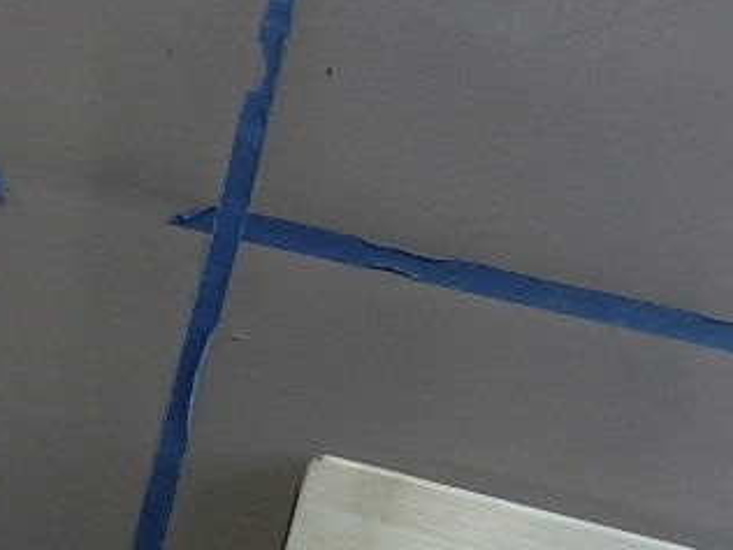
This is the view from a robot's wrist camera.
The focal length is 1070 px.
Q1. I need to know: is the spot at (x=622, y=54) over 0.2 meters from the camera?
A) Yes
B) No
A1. A

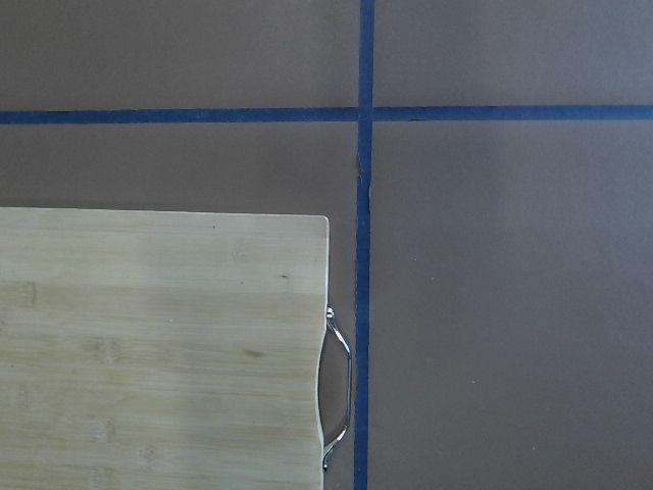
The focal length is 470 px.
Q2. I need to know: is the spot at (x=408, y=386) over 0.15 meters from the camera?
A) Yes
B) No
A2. A

